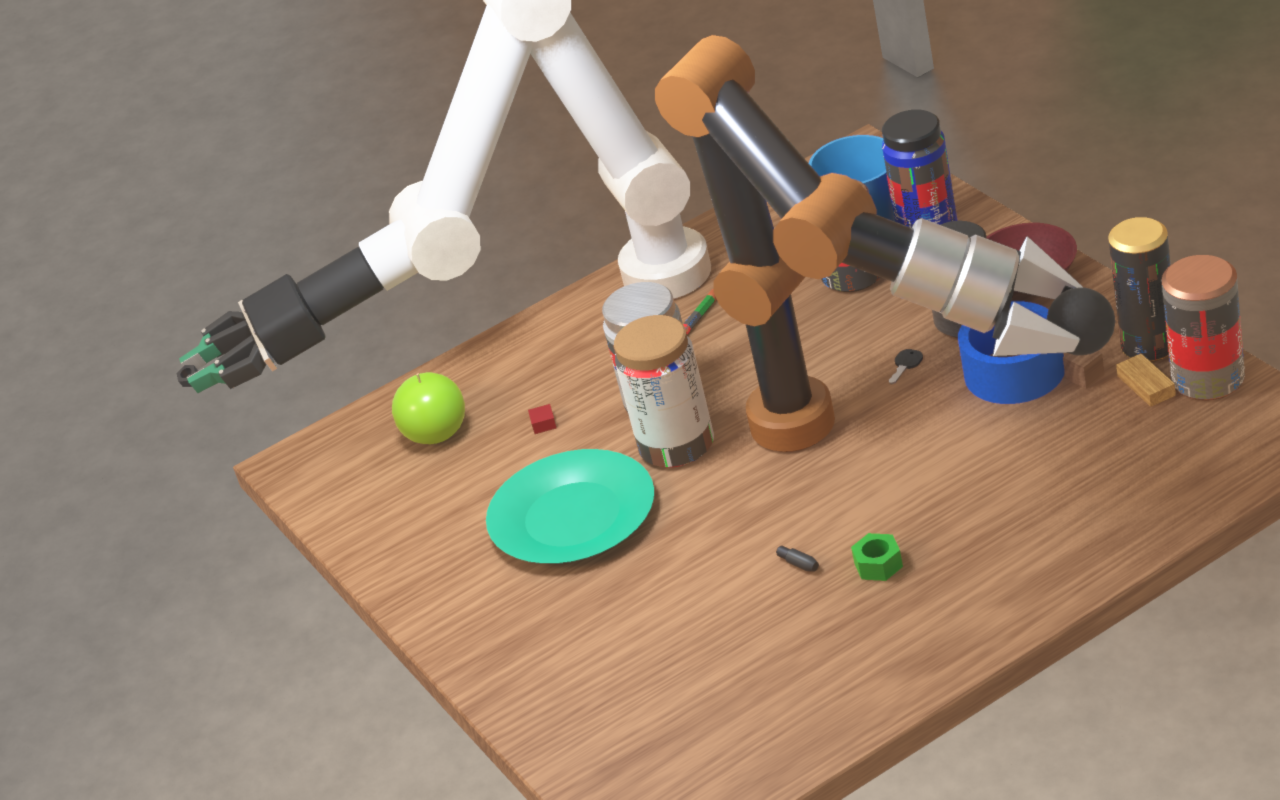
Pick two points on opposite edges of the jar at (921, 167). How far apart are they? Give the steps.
True size ≈ 6.1 cm
Edges: (887, 173), (948, 163)
Size in pixels = √((948 − 887)² + (173 − 163)²) = 62 px
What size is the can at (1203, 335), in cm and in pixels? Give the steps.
True size ≈ 13.4 cm
Edges: (1197, 255), (1209, 399)
Size in pixels = √((1209 − 1197)² + (399 − 255)²) = 144 px
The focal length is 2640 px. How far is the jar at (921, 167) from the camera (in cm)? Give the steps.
Distance from the camera = focal length × true size / size in pixels = 2640 × 6.1 / 62 = 259.7 cm
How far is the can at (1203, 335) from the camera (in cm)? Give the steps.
Distance from the camera = focal length × true size / size in pixels = 2640 × 13.4 / 144 = 245.7 cm
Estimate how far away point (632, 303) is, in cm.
249.7
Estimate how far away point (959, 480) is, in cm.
238.7
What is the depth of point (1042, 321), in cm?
216.5
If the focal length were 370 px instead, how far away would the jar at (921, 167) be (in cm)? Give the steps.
Distance from the camera = focal length × true size / size in pixels = 370 × 6.1 / 62 = 36.4 cm
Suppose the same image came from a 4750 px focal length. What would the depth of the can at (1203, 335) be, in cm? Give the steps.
Distance from the camera = focal length × true size / size in pixels = 4750 × 13.4 / 144 = 442.0 cm
